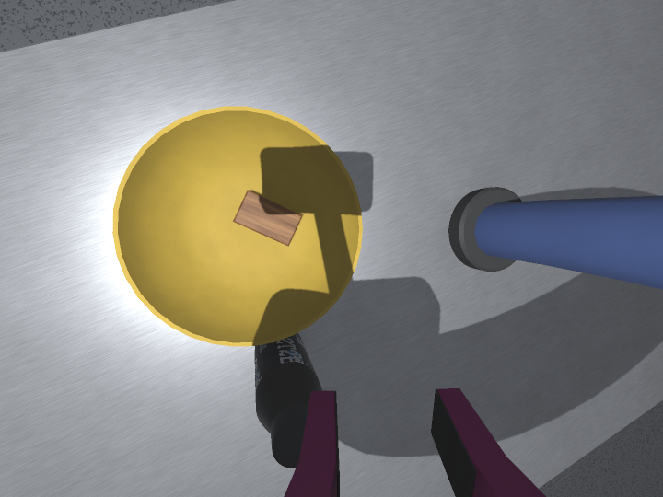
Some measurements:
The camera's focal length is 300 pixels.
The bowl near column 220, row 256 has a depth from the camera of 10 inches.
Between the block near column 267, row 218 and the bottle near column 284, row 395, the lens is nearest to the bottle.
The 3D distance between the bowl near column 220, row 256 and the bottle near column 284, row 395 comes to 5 inches.
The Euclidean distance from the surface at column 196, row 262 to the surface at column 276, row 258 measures 3 inches.
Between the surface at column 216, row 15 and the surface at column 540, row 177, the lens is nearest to the surface at column 216, row 15.
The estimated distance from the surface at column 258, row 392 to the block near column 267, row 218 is 5 inches.
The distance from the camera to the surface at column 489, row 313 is 14 inches.
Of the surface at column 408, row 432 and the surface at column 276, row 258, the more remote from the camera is the surface at column 408, row 432.
